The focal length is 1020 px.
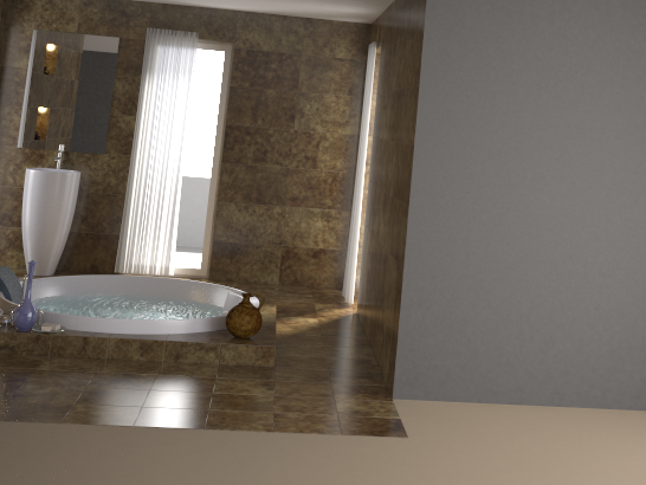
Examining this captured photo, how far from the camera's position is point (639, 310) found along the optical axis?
618cm

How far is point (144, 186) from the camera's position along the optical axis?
9.71 m

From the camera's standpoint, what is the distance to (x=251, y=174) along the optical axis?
9793 millimetres

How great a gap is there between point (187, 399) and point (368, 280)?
94.9 inches

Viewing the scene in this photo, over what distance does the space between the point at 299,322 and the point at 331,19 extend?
9.91ft

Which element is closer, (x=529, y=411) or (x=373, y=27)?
(x=529, y=411)

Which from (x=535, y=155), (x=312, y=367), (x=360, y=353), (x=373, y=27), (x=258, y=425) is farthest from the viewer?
(x=373, y=27)

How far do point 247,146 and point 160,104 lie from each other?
89 cm

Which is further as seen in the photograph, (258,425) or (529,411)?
(529,411)

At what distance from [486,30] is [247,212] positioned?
14.2 ft

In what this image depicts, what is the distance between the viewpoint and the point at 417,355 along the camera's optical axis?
6.15 m

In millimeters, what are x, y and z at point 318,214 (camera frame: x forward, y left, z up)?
(9871, 36, 266)

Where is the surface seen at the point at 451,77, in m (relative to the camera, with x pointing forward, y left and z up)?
(5.97, -0.75, 0.95)

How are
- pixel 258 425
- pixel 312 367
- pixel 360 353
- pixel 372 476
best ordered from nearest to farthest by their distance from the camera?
1. pixel 372 476
2. pixel 258 425
3. pixel 312 367
4. pixel 360 353

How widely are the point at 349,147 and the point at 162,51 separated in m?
1.97

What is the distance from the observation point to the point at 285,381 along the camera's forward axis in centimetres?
641

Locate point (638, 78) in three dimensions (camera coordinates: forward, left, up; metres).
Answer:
(6.02, -1.91, 0.96)

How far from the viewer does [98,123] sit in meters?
9.67

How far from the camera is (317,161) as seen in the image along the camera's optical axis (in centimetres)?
981

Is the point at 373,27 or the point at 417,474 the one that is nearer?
the point at 417,474

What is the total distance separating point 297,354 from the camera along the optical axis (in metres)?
7.13

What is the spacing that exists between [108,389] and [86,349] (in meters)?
0.75

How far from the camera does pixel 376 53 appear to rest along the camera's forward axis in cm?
947
